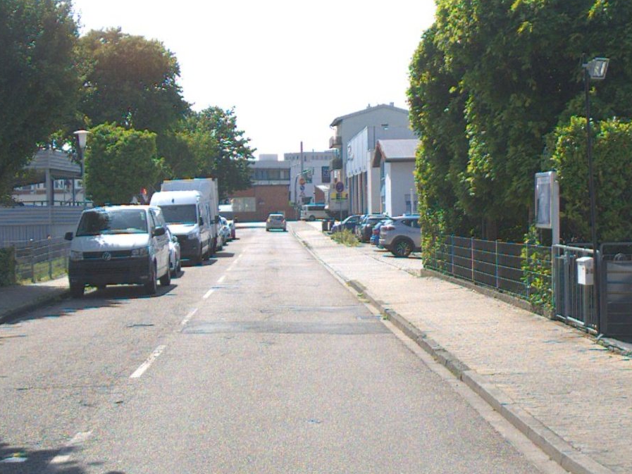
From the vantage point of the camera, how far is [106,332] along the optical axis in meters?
17.1

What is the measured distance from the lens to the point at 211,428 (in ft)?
28.7

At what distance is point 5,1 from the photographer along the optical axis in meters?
25.2

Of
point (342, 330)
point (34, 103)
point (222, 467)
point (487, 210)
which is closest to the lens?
point (222, 467)

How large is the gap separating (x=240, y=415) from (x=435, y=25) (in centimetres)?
1607

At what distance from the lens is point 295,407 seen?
9.76 meters

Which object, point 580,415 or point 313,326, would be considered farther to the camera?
point 313,326

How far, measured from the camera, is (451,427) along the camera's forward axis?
29.6 ft

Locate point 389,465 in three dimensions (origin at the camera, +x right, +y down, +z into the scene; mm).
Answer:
(486, 1442, 7553)

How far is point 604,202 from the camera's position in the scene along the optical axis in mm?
16475

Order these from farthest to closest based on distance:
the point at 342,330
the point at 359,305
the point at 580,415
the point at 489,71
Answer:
the point at 359,305 → the point at 489,71 → the point at 342,330 → the point at 580,415

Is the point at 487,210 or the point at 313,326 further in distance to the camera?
the point at 487,210

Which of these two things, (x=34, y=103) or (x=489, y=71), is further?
(x=34, y=103)

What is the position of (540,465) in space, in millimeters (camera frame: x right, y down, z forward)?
(1514, 1473, 7705)

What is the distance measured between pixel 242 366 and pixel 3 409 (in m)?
3.18

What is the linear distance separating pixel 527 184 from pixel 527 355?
21.7 feet

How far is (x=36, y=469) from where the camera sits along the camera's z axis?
290 inches

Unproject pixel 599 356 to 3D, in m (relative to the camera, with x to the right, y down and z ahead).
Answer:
(3.12, 1.25, 12.48)

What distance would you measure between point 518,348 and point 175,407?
16.5 ft

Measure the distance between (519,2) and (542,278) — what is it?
4.33 m

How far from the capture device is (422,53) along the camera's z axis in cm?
2440

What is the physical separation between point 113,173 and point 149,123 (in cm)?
1253

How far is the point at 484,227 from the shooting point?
26047 millimetres
